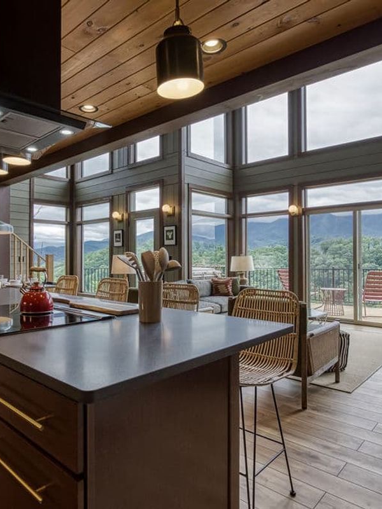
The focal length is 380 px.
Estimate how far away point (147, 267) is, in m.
1.66
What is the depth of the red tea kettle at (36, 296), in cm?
190.3
